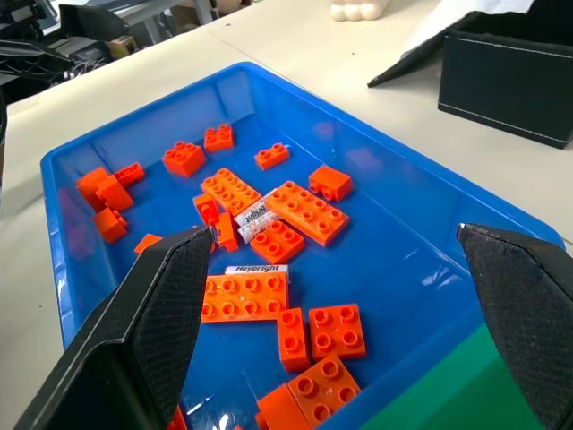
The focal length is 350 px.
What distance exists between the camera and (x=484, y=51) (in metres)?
0.280

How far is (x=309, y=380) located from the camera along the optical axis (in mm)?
177

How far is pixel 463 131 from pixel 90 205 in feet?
1.140

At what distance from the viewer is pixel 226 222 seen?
27.5 cm

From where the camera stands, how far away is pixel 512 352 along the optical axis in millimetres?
77

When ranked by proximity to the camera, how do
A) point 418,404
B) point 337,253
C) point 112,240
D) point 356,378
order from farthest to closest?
point 112,240, point 337,253, point 356,378, point 418,404

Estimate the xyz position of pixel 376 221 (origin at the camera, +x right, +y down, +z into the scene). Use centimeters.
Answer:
(6.7, 0.6, 25.4)

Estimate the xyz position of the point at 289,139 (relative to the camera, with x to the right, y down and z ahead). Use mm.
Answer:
(6, -74, 351)

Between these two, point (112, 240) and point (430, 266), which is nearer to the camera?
point (430, 266)

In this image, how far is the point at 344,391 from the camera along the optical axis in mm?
170

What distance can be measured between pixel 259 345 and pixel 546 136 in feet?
0.919

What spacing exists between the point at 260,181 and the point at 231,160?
0.050m

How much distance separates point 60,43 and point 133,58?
1.370 ft

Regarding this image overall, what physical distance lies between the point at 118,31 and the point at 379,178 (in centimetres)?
24.6

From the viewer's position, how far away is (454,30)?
12.12 inches

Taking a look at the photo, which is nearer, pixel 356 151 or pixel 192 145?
pixel 356 151

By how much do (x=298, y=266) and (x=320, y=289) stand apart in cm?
2.5

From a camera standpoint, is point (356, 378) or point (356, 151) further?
point (356, 151)

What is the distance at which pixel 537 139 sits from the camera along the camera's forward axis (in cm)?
29.1

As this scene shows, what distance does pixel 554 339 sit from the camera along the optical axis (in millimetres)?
64

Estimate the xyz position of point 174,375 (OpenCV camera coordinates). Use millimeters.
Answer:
(-22, 32, 70)

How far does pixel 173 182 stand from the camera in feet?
1.129

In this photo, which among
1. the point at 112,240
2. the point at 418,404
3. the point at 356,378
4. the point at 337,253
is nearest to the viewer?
the point at 418,404
